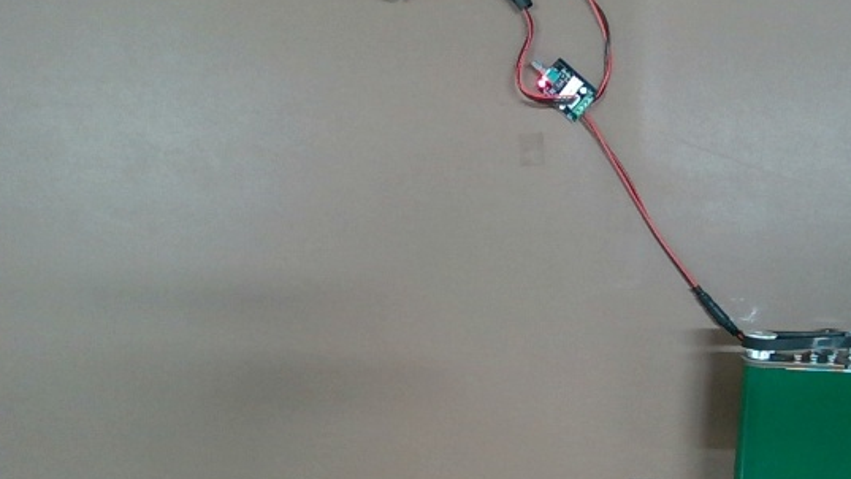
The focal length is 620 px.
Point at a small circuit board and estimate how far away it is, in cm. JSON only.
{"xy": [558, 80], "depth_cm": 55.2}
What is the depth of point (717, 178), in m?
0.567
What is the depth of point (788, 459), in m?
0.522
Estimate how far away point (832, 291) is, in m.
0.575
